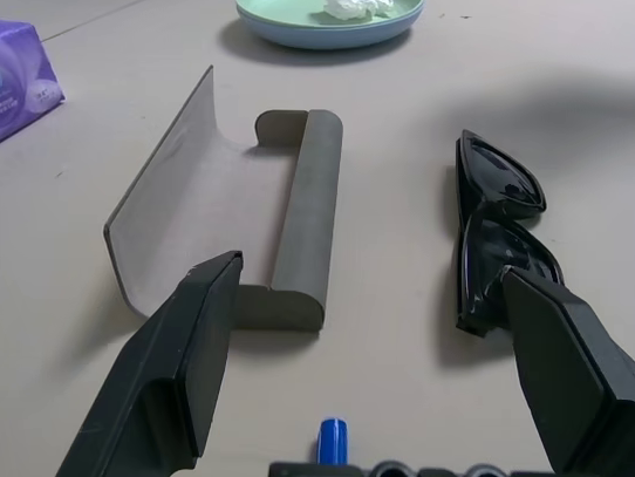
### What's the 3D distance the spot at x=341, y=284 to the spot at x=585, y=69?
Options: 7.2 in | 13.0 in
13.0 in

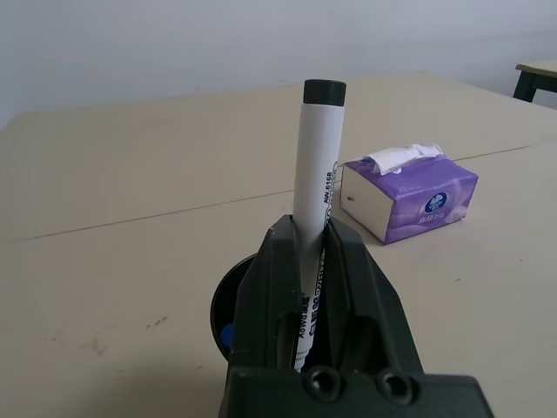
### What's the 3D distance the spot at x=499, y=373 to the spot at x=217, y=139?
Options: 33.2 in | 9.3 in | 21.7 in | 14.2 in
21.7 in

